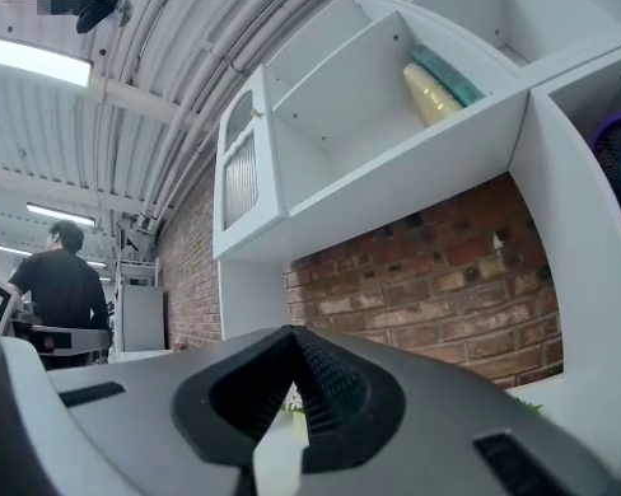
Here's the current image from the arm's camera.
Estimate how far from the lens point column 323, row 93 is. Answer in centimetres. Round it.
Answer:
41 centimetres.
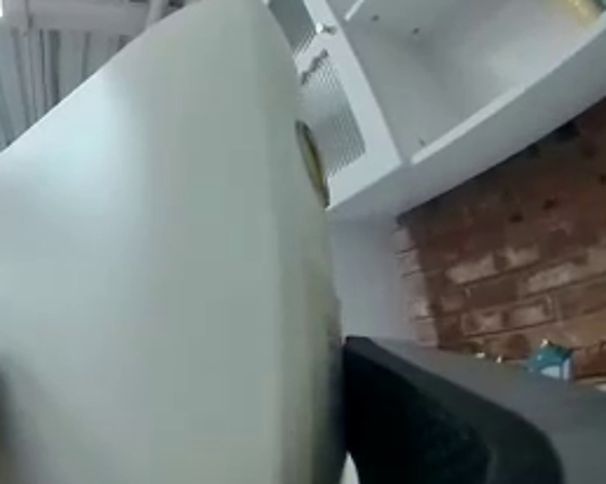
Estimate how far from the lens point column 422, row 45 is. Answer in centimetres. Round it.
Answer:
79 centimetres.
